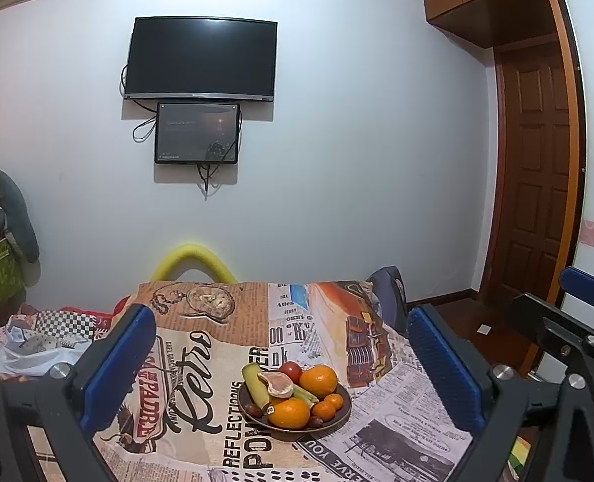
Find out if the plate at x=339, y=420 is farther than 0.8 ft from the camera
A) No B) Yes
B
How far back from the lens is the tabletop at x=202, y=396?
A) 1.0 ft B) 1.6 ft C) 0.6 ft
B
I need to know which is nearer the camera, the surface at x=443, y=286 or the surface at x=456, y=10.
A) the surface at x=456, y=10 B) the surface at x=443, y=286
A
